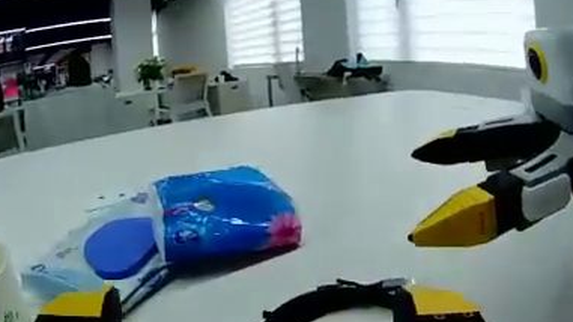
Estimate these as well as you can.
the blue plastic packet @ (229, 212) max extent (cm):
12.4
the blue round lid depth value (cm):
27.6
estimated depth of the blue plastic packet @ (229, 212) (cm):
29.1
